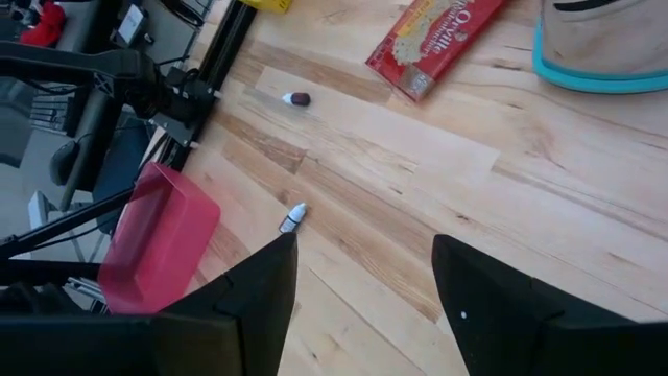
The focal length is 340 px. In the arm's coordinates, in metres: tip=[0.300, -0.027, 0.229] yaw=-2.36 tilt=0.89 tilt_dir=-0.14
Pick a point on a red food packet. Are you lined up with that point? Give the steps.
Red food packet: pixel (439, 25)
Spot straight below the gripper: (516, 279)
Error right in the picture ≈ -0.034 m
Error up in the picture ≈ 0.276 m
Picture right, in the arm's axes = (cos(yaw), sin(yaw)) = (cos(-2.36), sin(-2.36)) = (-0.710, -0.704)
Picture up, in the arm's axes = (-sin(yaw), cos(yaw)) = (0.704, -0.710)
Move = error right * picture right + error up * picture up = -0.034 * (-0.710, -0.704) + 0.276 * (0.704, -0.710) = (0.218, -0.172) m
Target = tip + move = (0.300, -0.027) + (0.218, -0.172) = (0.518, -0.199) m
Distance to move = sqrt(0.218^2 + (-0.172)^2) = 0.278 m
Lined up (within 0.02 m)? 0.278 >= 0.02, so no
